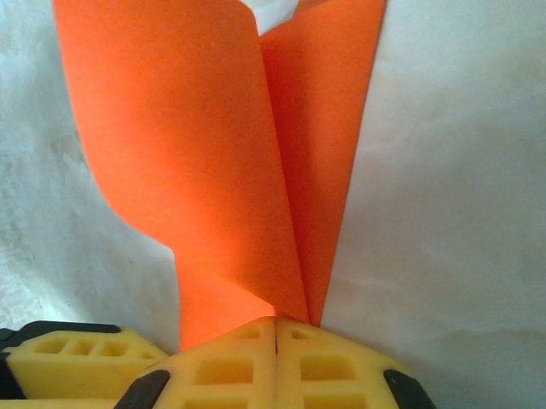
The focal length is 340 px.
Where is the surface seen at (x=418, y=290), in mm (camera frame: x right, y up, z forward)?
(29, -16, 67)

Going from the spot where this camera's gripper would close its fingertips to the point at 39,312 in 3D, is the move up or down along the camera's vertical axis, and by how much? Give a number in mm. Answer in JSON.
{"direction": "down", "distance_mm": 48}

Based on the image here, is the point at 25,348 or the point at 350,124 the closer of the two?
the point at 350,124

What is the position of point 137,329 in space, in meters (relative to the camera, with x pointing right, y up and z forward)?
(-0.063, -0.056, 0.154)

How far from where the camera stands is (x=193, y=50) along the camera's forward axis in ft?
0.205

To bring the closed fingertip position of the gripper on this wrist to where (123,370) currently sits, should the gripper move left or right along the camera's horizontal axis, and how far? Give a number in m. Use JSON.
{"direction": "left", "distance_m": 0.057}

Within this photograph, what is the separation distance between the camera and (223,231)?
0.253 ft

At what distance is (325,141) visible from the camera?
7.2 centimetres

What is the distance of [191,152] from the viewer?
0.069 meters

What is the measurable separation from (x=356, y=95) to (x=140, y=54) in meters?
0.041

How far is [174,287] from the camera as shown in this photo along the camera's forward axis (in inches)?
4.95

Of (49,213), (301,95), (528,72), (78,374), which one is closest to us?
(528,72)

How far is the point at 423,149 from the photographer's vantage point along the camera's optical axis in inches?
2.41

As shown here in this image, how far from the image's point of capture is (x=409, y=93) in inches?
2.39

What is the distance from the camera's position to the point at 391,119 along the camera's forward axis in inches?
2.51

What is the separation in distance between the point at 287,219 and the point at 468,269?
0.037m

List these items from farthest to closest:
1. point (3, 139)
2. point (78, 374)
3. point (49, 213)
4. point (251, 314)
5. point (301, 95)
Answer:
point (3, 139)
point (49, 213)
point (78, 374)
point (251, 314)
point (301, 95)

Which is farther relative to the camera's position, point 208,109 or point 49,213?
point 49,213

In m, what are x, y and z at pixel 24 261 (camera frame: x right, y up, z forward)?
(-0.197, -0.042, 0.263)

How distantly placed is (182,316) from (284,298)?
54mm

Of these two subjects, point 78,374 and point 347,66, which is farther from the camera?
point 78,374

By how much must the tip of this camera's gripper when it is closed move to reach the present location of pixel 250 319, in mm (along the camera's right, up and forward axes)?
(-7, 3, 3)

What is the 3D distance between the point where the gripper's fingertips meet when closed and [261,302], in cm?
1.1

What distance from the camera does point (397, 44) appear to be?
6.1 cm

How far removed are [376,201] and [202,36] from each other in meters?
0.047

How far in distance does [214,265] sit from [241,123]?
3.6cm

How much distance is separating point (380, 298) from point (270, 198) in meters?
0.032
